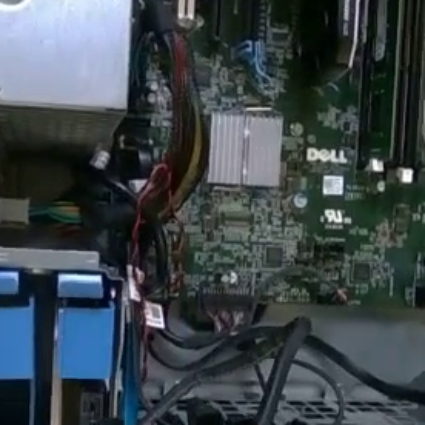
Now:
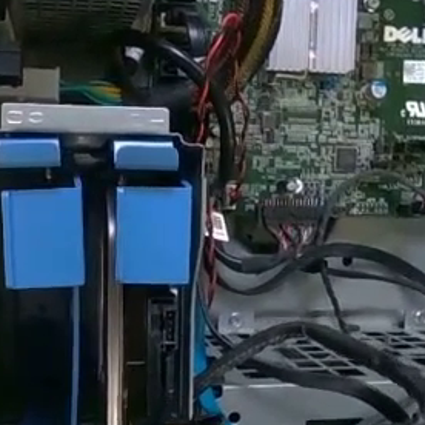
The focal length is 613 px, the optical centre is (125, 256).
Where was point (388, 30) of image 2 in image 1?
[311, 151]
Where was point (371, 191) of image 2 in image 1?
[295, 283]
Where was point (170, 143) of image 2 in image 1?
[99, 277]
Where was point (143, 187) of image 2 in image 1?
[79, 307]
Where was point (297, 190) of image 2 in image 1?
[232, 280]
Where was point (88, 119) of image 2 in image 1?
[40, 258]
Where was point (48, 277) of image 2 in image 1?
[6, 372]
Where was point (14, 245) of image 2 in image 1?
out of view
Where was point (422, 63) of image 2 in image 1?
[339, 179]
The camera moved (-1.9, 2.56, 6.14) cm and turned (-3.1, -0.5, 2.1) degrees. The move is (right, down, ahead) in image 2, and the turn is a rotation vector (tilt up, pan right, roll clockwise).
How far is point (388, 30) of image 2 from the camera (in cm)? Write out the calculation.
Same point in image 1: (311, 151)
Lens distortion: small
Corrected for the turn = (311, 151) rotated by (3.1, 0.5, -2.1) degrees = (314, 109)
Parallax in y = 109 - 30 = 79 px
Pixels from centre = 109 - 256 = -147 px
Depth = (focal length * move down - pixels from centre * move ahead) / parallax = (613 * 2.56 - (-147) * 6.14) / 79 = (1569.28 - (-902.58)) / 79 = 2471.86 / 79 = 31.3 cm
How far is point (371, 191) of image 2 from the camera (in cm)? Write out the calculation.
Same point in image 1: (295, 283)
Lens distortion: small
Corrected for the turn = (295, 283) rotated by (3.1, 0.5, -2.1) degrees = (301, 243)
Parallax in x = 301 - 371 = -70 px
Pixels from centre = 301 - 125 = 176 px
Depth = (focal length * move right - pixels from centre * move ahead) / parallax = (613 * (-1.9) - 176 * 6.14) / (-70) = (-1164.7 - 1080.64) / (-70) = -2245.34 / (-70) = 32.1 cm
